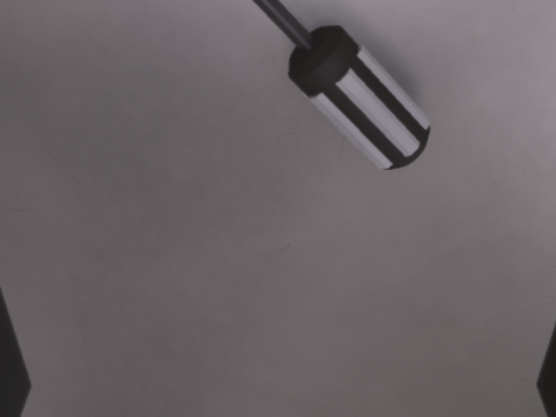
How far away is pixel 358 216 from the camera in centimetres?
25.9

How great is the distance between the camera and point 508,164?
243mm

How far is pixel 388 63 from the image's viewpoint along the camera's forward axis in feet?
0.721

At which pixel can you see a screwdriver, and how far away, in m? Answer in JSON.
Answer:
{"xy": [337, 76], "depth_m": 0.199}

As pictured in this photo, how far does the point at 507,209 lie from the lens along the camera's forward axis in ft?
0.840

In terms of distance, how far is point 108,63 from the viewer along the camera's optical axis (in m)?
0.221

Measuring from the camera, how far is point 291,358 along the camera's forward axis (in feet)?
1.012

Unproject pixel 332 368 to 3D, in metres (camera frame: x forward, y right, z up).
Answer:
(0.312, 0.024, -0.069)

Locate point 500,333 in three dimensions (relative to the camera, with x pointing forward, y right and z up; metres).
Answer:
(0.297, 0.093, -0.052)

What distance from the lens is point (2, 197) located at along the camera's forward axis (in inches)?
10.02

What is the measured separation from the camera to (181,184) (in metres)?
0.250

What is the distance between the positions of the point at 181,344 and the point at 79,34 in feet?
0.468
